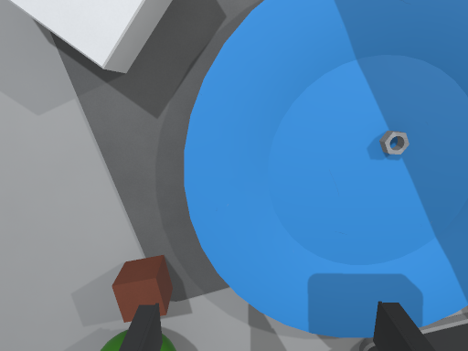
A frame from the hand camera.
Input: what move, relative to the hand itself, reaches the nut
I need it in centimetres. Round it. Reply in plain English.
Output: 9 centimetres right, 4 centimetres up and 9 centimetres forward from the fingertips.
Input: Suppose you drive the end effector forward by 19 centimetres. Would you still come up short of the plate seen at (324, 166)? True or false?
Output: false
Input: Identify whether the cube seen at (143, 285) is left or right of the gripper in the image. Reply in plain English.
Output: Left.
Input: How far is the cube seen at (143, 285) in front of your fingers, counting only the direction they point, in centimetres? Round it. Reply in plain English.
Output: 7 centimetres from the fingertips.
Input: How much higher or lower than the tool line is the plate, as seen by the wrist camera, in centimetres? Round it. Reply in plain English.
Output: Moving 3 centimetres up aligns it.
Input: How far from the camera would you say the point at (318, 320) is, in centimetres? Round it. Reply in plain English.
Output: Its depth is about 20 centimetres.
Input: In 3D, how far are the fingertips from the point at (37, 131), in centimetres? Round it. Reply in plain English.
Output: The gap is 17 centimetres.
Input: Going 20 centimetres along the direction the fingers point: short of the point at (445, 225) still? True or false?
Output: false
